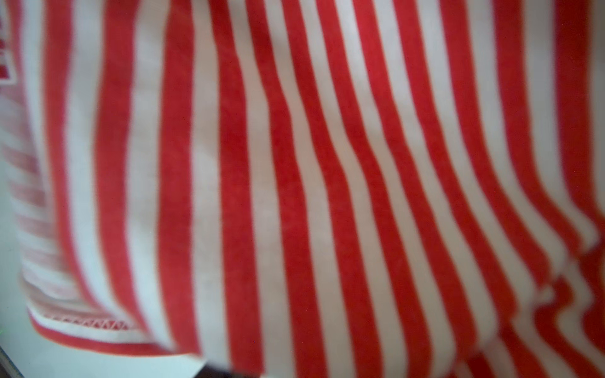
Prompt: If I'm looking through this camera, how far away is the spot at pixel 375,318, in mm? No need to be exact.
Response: 60

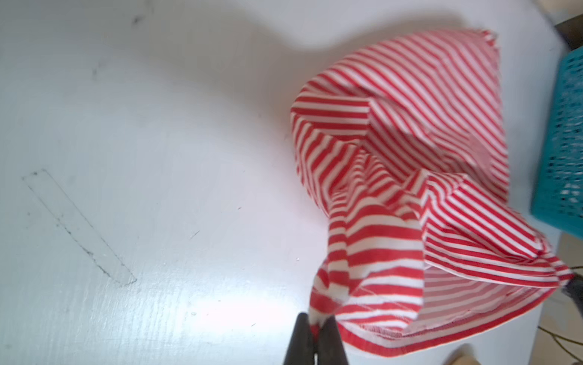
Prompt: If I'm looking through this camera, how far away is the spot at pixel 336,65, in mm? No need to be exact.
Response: 228

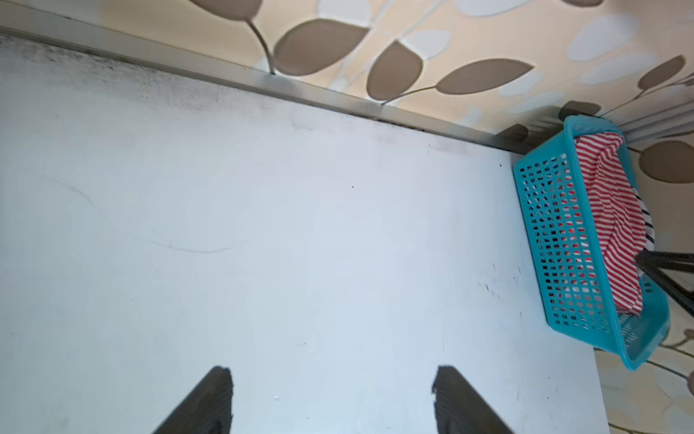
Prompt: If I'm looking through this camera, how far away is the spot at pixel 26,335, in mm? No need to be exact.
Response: 179

